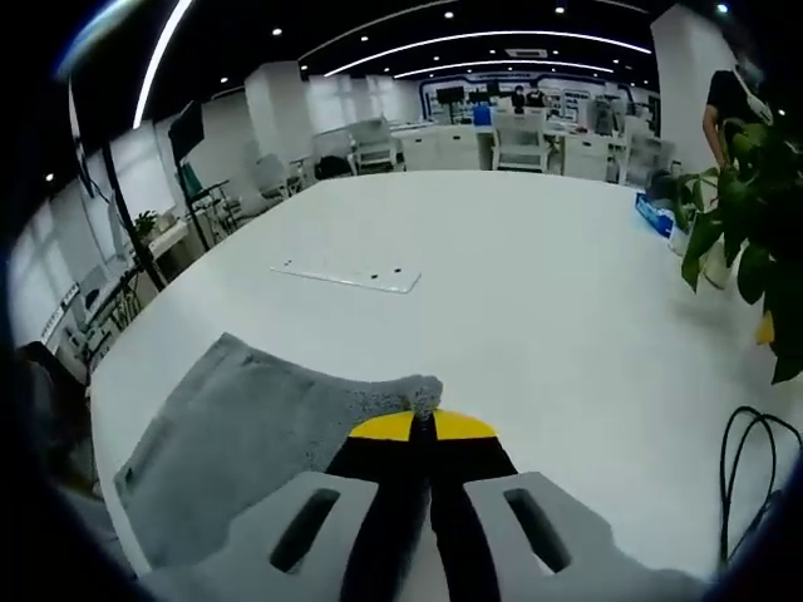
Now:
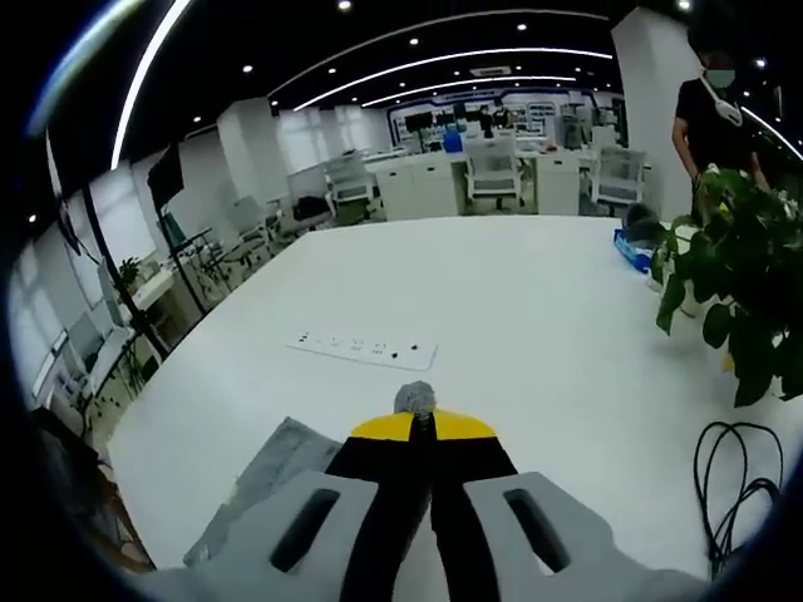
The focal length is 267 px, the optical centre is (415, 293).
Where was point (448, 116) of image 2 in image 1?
[482, 94]
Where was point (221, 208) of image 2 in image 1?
[243, 167]
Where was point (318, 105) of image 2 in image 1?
[349, 73]
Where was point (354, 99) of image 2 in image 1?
[386, 70]
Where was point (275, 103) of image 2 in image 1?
[305, 68]
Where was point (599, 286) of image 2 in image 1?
[616, 240]
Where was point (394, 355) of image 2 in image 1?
[374, 277]
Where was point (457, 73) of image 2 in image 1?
[492, 51]
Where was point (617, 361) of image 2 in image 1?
[635, 314]
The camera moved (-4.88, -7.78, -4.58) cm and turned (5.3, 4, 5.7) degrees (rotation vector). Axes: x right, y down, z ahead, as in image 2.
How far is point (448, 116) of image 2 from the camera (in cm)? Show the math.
In image 1: (482, 94)
Lens distortion: too large to triangulate
Estimated depth ≈ 472.1 cm
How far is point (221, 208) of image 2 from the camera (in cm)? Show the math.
In image 1: (243, 167)
Lens distortion: too large to triangulate
Estimated depth ≈ 362.9 cm
